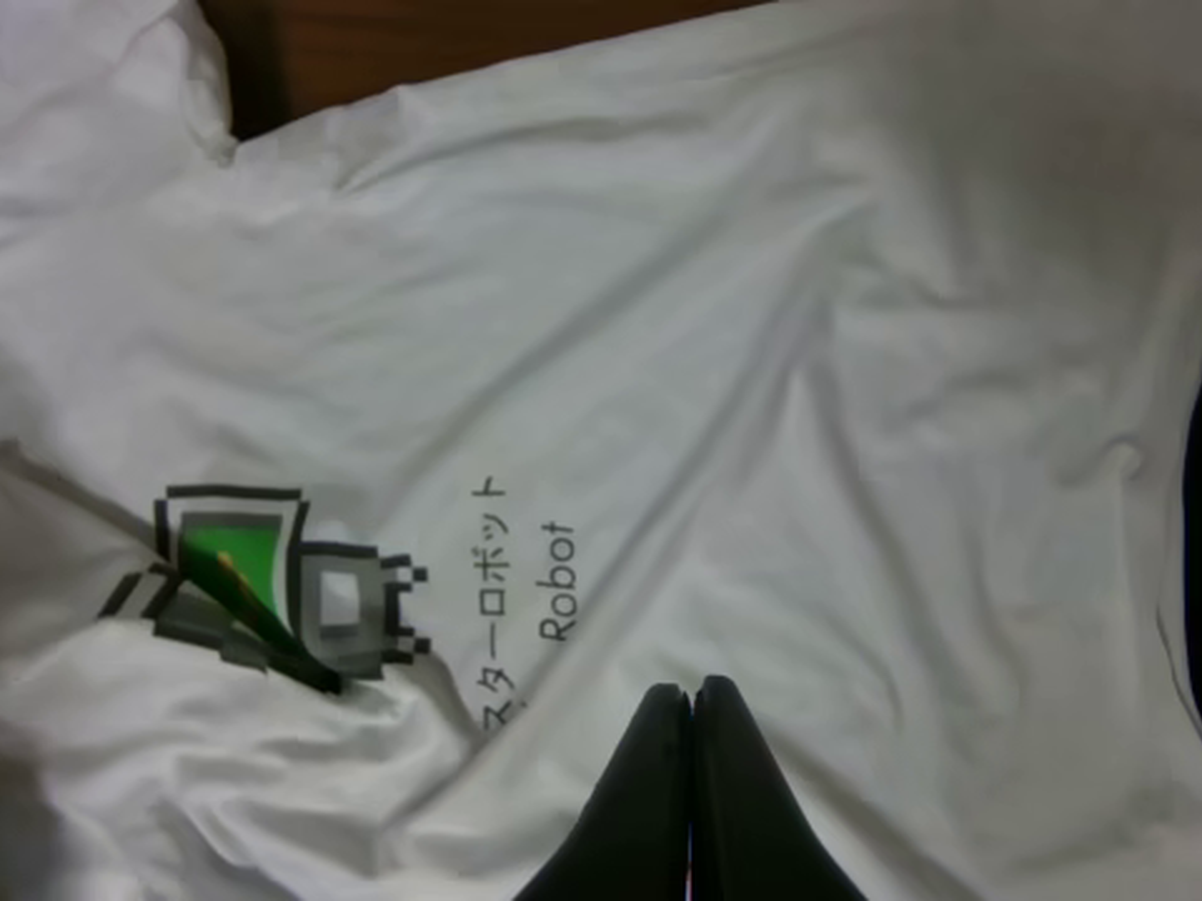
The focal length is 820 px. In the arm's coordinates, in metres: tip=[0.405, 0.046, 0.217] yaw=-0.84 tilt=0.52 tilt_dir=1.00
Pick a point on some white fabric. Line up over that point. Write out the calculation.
White fabric: at (752, 276)
Spot straight below the gripper: (781, 581)
Gap right in the picture ≈ -0.011 m
Gap up in the picture ≈ 0.118 m
Picture right, in the arm's axes = (cos(yaw), sin(yaw)) = (cos(-0.84), sin(-0.84)) = (0.667, -0.745)
Picture up, in the arm's axes = (-sin(yaw), cos(yaw)) = (0.745, 0.667)
Move = gap right × picture right + gap up × picture up = -0.011 × (0.667, -0.745) + 0.118 × (0.745, 0.667) = (0.081, 0.087) m
New position = tip + move = (0.405, 0.046) + (0.081, 0.087) = (0.486, 0.133) m
Length of the move = √(0.081² + 0.087²) = 0.119 m
Lined up already (within 0.02 m)? 0.119 ≥ 0.02, so no
